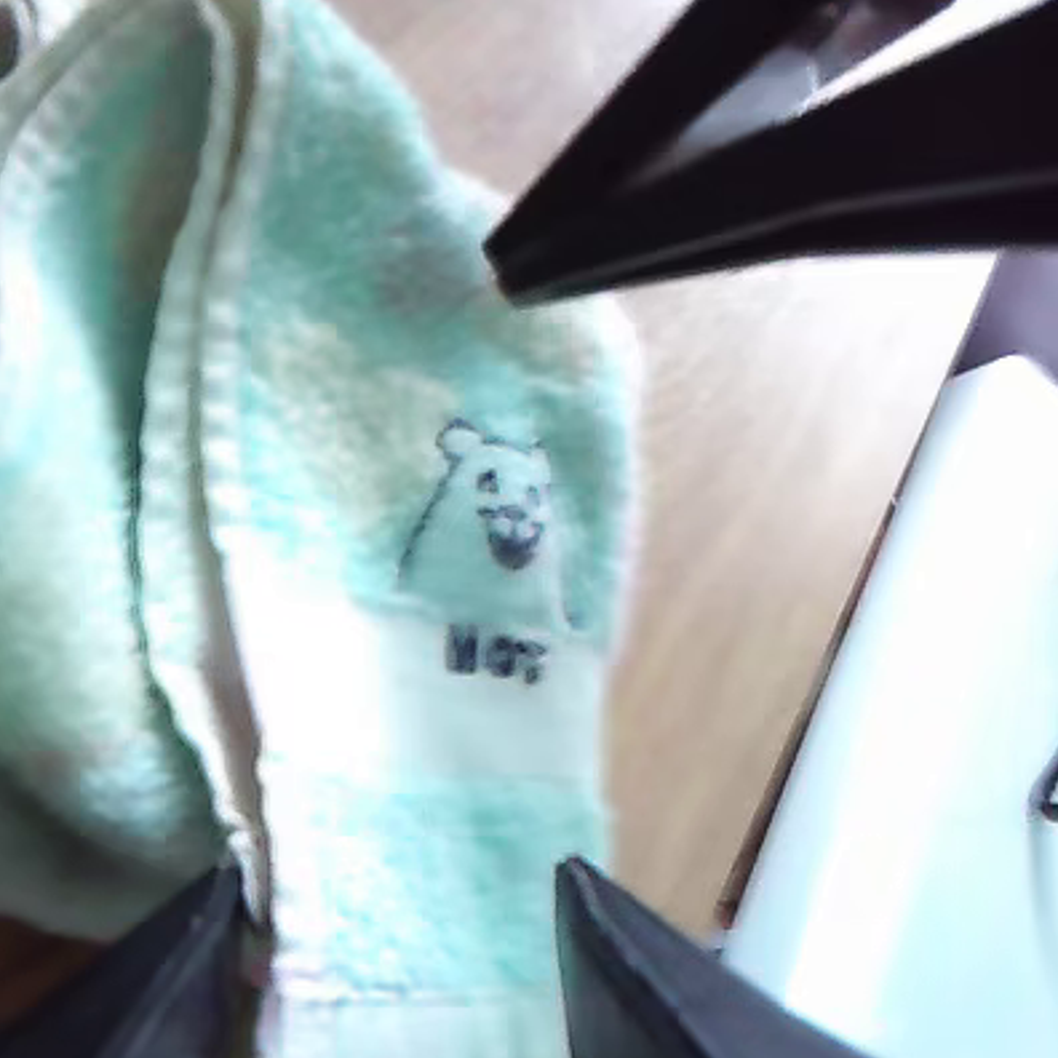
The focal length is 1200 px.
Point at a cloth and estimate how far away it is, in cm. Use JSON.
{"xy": [172, 476], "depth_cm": 14.5}
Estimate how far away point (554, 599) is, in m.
0.180
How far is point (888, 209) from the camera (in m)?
0.147
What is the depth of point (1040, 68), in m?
0.121
